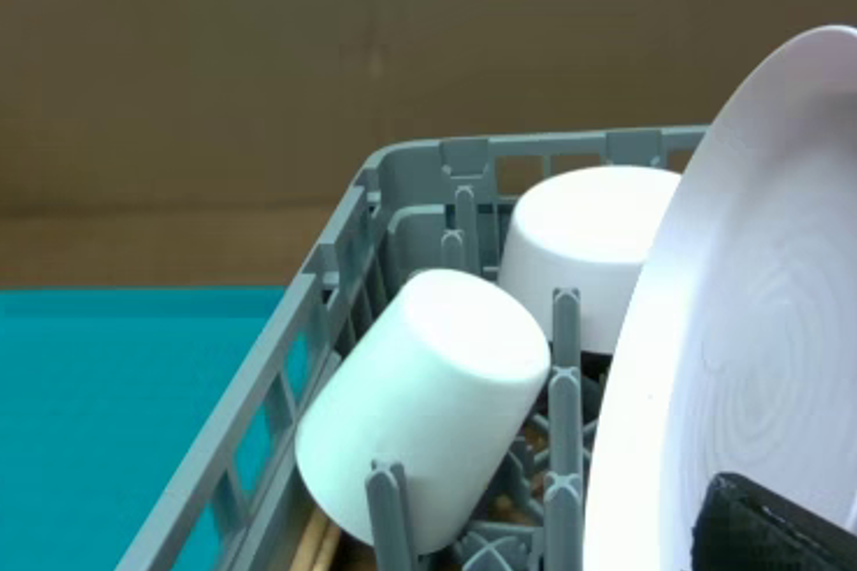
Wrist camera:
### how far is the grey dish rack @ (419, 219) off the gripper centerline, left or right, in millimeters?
52 mm to the right

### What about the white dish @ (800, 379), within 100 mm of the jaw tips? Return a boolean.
False

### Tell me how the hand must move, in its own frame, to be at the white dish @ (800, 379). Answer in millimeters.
128 mm to the right, then 50 mm down, then 100 mm forward

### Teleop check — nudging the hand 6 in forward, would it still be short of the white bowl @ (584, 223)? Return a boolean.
True

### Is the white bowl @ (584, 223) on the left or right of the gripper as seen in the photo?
Right

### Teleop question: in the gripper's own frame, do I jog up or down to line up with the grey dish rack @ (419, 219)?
Down

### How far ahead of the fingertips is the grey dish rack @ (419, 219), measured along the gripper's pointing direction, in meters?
0.362 m

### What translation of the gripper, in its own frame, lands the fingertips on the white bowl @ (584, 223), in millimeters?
113 mm to the right, then 67 mm down, then 244 mm forward

